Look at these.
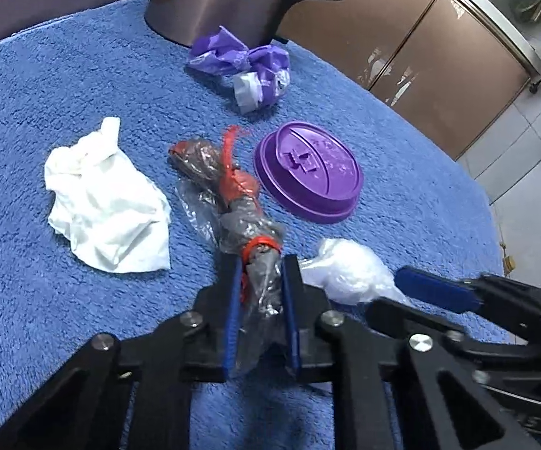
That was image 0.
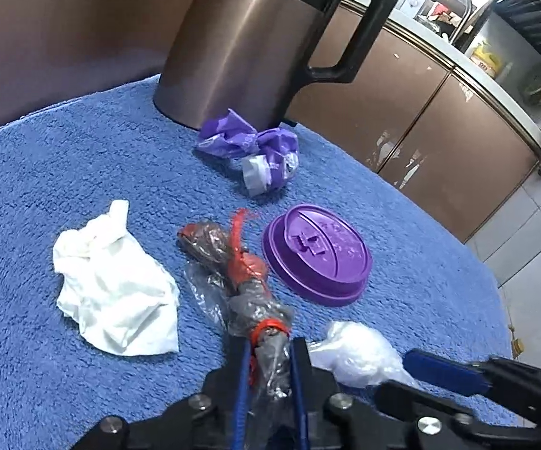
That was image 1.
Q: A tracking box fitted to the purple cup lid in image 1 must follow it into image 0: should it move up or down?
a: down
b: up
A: b: up
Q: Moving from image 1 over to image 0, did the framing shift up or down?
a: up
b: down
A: b: down
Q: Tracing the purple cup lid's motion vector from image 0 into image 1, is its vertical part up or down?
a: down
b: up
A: a: down
